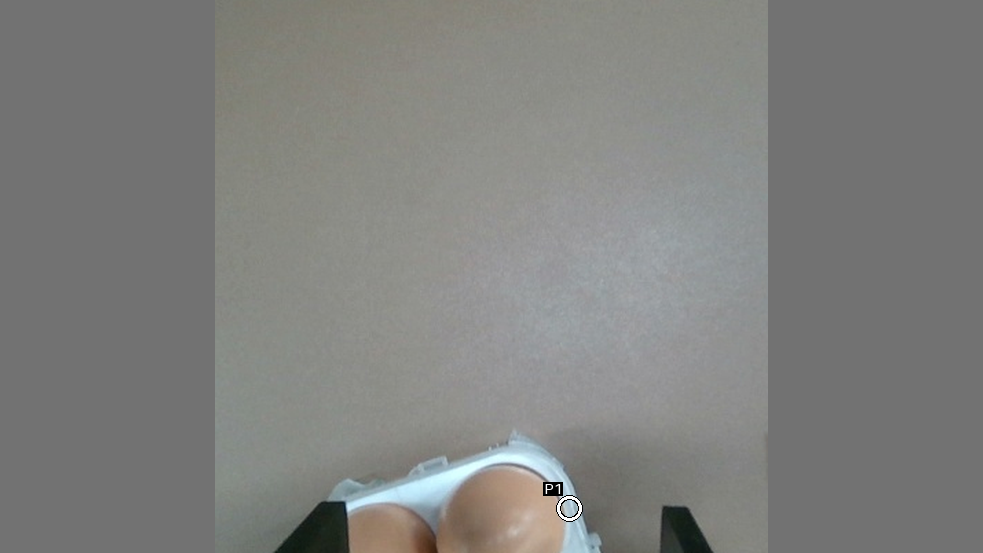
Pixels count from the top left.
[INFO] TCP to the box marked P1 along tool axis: 3 centimeters
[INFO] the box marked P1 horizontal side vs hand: Right
